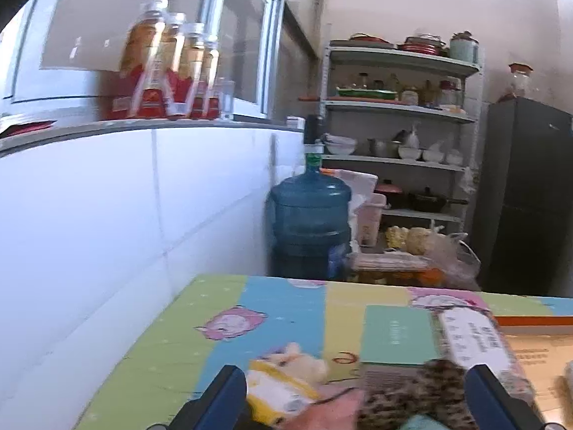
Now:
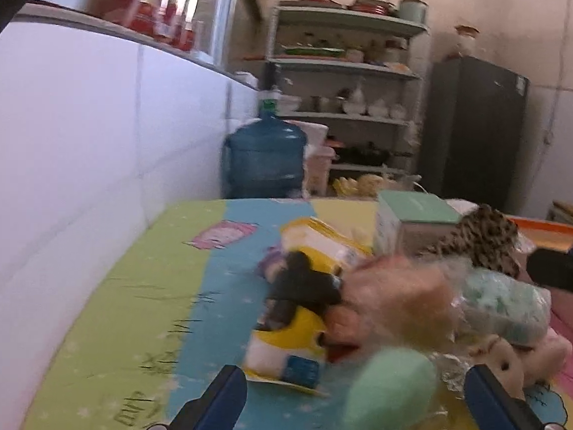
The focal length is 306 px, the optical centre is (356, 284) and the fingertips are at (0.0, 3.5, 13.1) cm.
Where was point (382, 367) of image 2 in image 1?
out of view
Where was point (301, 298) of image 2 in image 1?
out of view
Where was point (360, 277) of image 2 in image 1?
out of view
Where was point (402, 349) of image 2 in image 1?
out of view
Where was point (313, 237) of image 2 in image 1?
[264, 384]
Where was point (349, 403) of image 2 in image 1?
out of view
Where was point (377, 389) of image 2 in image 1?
out of view
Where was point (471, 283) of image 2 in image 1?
out of view
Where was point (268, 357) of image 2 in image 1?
out of view
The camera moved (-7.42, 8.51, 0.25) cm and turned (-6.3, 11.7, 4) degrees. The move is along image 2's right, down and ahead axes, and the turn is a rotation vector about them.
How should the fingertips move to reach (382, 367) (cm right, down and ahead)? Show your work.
Same point in image 1: out of view, so can't triangulate
Estimated depth ≈ 13.9 cm
Right of the camera = (x − centre x) × depth ÷ focal length = (382 − 356) × 13.9 ÷ 306 = 1.2 cm
Down from the camera = (y − centre y) × depth ÷ focal length = (367 − 284) × 13.9 ÷ 306 = 3.8 cm
Offset = (right, down, depth) − fingertips = (1.2, 3.8, 13.9) − (0.0, 3.5, 13.1) = (1.2, 0.3, 0.8) cm
Would closing now pinch that exact spot? maybe
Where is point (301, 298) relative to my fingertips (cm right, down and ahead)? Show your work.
Same point in image 1: out of view, so can't triangulate
Estimated depth ≈ 16.6 cm
Right of the camera = (x − centre x) × depth ÷ focal length = (301 − 356) × 16.6 ÷ 306 = -3.0 cm
Down from the camera = (y − centre y) × depth ÷ focal length = (298 − 284) × 16.6 ÷ 306 = 0.8 cm
Offset = (right, down, depth) − fingertips = (-3.0, 0.8, 16.6) − (0.0, 3.5, 13.1) = (-3.0, -2.7, 3.5) cm
Would closing now pinch that exact spot? no
